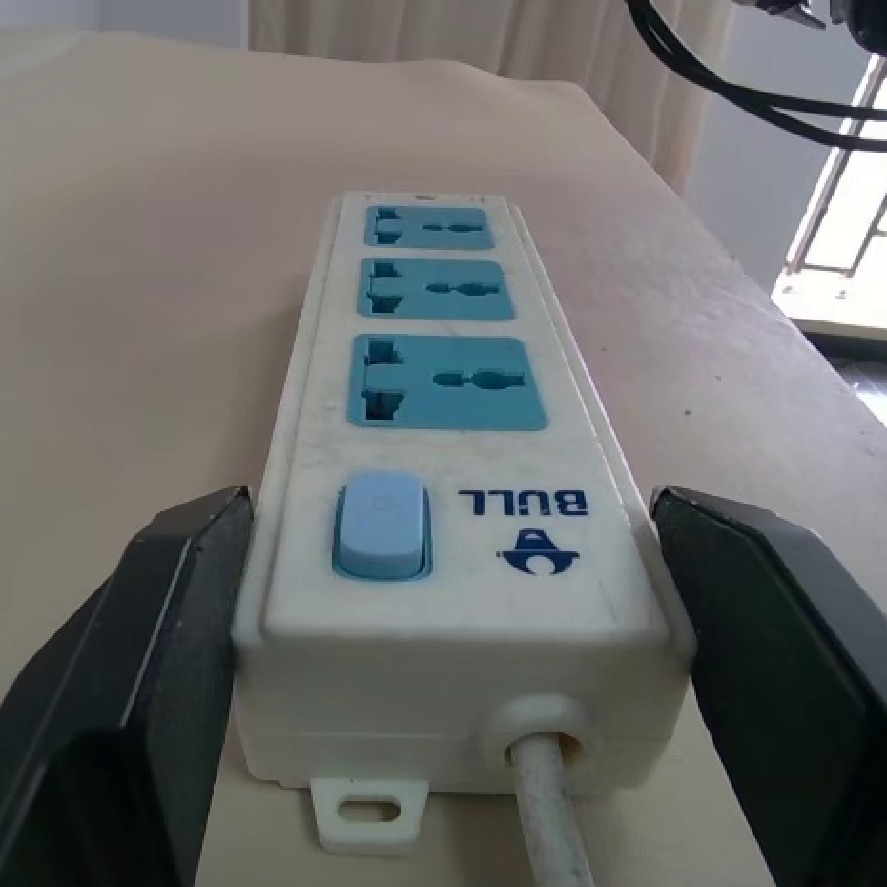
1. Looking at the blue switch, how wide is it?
1.2 cm.
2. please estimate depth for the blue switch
9.4 cm.
